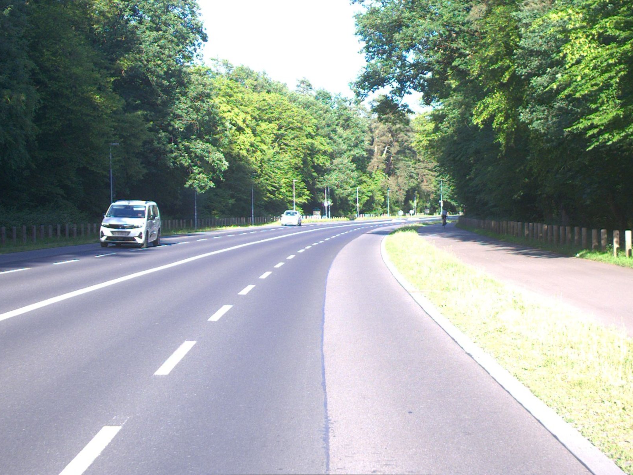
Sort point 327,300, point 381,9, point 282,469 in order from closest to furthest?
point 282,469 → point 327,300 → point 381,9

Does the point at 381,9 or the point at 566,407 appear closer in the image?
the point at 566,407

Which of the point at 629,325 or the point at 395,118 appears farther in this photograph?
the point at 395,118

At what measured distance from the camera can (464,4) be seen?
5855cm

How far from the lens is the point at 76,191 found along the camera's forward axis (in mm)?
78193

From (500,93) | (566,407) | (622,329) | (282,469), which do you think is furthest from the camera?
(500,93)

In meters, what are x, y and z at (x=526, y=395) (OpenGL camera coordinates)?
(1.74, -1.30, -11.21)

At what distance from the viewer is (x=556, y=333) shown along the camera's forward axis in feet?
53.3

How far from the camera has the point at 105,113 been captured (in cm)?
7090

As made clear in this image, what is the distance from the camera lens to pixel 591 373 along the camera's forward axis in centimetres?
1255

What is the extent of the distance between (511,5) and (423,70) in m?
23.7

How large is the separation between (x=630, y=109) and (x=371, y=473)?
80.2 feet

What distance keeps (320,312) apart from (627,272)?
1320 cm

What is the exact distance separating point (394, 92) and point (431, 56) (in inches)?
497

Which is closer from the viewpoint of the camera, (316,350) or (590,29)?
(316,350)

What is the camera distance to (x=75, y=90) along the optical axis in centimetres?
7209

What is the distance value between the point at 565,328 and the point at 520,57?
1280 inches

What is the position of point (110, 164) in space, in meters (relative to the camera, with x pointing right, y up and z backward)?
(-10.74, 3.77, -70.80)

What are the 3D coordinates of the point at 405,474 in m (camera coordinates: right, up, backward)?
(0.51, -1.36, -7.85)

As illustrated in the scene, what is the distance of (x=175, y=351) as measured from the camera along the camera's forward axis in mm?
14127

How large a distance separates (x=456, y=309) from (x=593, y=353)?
658 centimetres

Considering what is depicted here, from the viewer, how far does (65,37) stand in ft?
226

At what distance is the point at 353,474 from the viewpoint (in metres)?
7.82
